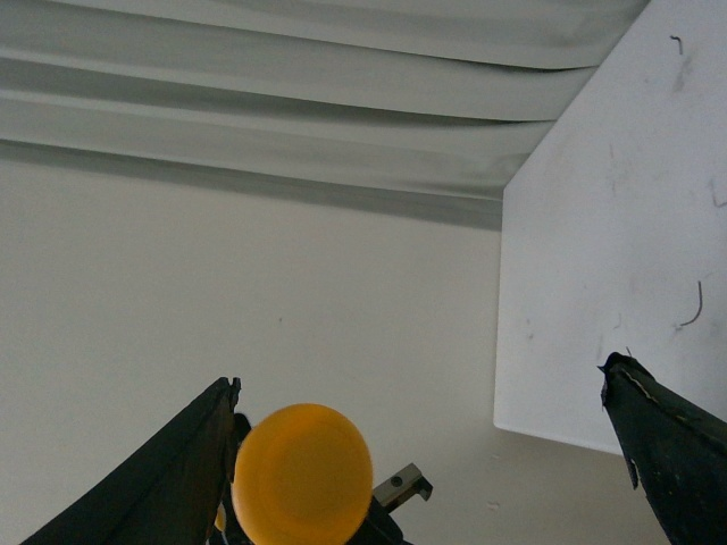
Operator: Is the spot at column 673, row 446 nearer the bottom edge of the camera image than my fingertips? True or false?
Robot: true
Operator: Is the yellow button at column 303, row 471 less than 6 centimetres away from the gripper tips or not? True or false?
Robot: true
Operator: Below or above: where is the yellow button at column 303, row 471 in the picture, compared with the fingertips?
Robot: below
